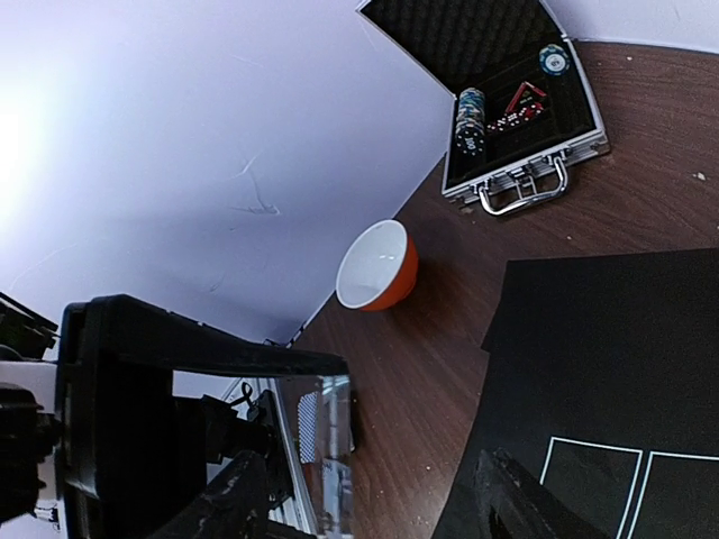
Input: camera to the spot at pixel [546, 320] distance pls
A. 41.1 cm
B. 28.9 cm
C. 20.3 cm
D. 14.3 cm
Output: B
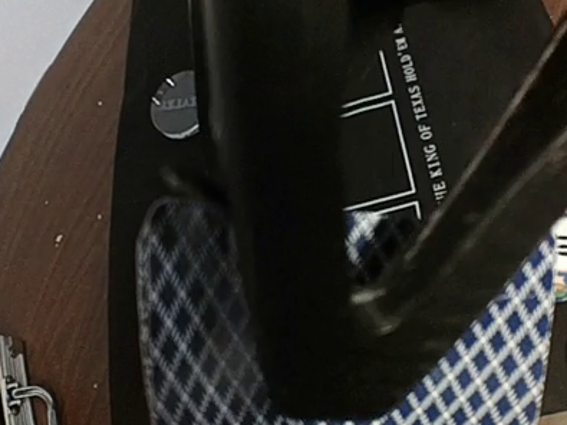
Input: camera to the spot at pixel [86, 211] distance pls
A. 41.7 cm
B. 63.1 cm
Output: A
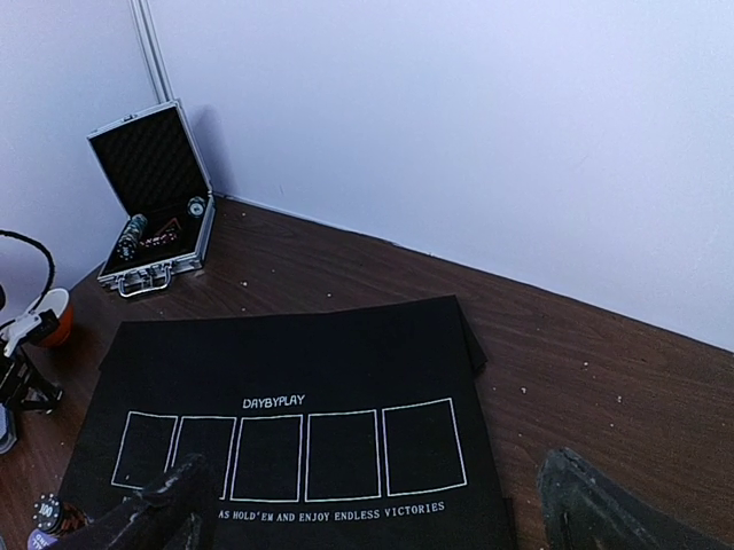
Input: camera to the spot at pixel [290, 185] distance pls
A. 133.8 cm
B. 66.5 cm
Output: B
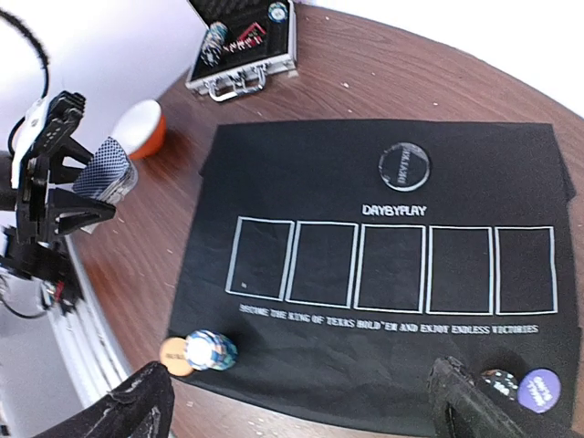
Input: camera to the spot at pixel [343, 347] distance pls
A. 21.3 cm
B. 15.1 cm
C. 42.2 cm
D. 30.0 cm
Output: D
